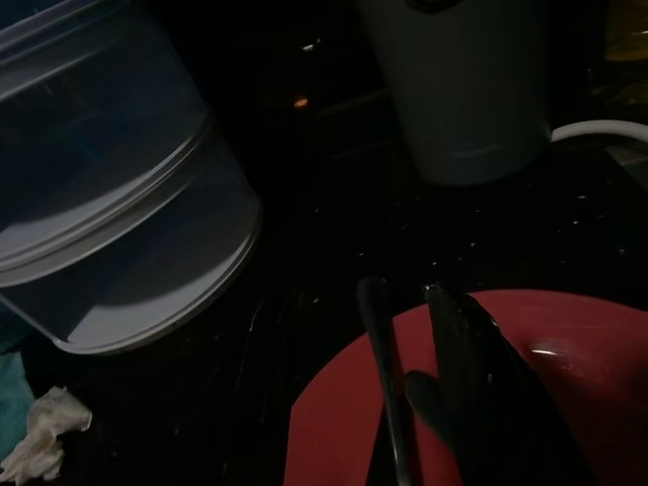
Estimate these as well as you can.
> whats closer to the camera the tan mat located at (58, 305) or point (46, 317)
not found
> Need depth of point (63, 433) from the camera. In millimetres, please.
~275 millimetres
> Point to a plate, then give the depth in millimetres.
(586, 406), 166 millimetres
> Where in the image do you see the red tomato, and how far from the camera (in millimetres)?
no red tomato visible
